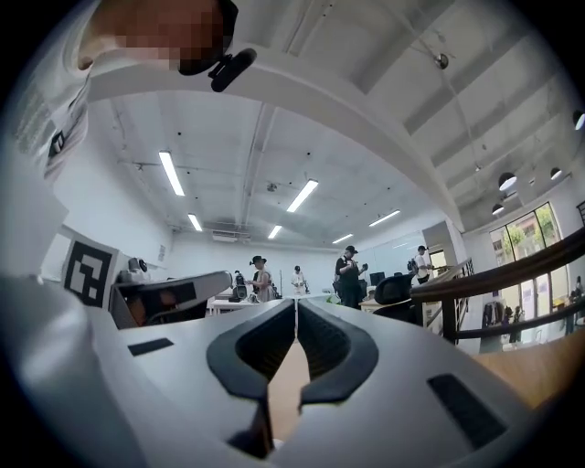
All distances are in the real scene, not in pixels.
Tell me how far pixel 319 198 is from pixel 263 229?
296.0 centimetres

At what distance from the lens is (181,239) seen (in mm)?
4902

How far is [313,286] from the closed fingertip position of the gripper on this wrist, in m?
6.644

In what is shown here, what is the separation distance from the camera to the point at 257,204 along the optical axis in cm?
458.2

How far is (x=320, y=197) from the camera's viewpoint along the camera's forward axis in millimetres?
4439

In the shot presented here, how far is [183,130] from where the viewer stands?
1.767 m

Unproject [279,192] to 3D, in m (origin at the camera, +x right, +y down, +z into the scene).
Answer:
(-0.468, -1.216, 4.072)

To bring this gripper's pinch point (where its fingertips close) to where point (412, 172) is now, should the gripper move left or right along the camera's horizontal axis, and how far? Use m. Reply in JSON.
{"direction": "right", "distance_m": 1.432}

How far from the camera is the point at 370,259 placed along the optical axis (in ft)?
19.057

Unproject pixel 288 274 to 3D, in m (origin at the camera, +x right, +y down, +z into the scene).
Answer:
(-0.282, 1.889, 6.013)

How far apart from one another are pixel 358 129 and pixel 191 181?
385.9cm

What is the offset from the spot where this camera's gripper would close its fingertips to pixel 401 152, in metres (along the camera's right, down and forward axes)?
(1.073, -0.854, 0.949)

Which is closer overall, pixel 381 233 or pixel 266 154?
pixel 266 154

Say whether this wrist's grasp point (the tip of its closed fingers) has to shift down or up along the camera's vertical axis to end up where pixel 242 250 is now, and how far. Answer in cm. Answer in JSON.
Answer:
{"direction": "down", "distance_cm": 74.1}

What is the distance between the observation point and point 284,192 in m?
4.082

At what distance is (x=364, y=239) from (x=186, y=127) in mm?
7344

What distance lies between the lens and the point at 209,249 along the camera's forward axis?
5.268m

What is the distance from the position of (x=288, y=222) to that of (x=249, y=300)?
3986mm

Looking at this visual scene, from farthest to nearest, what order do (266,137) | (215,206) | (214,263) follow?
(214,263)
(215,206)
(266,137)

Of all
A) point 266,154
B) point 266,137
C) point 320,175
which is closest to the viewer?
point 266,137

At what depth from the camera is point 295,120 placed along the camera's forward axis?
209.6cm

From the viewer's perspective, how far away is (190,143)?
2.049 m

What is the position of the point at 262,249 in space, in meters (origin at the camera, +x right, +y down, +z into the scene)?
(-1.411, 0.735, 5.987)

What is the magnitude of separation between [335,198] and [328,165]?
151.7 cm

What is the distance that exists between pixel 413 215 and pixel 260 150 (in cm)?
582.7

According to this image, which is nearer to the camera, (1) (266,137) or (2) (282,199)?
(1) (266,137)

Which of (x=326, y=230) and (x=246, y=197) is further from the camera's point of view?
(x=326, y=230)
